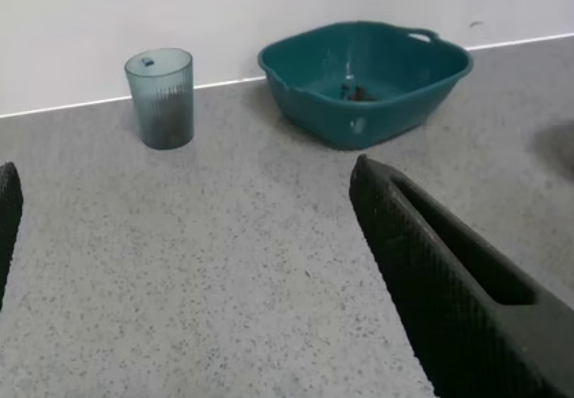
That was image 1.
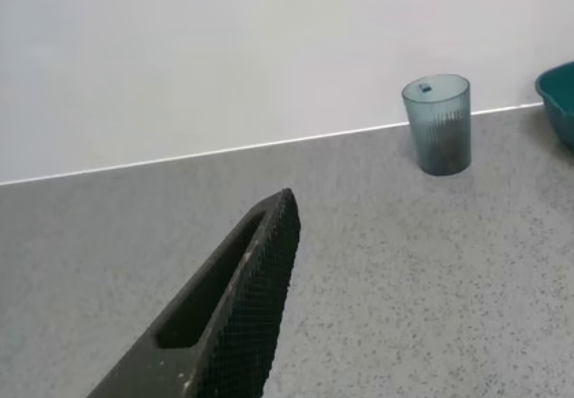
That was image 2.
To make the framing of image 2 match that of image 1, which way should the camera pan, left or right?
right

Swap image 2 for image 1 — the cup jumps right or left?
left

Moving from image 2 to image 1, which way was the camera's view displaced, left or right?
right

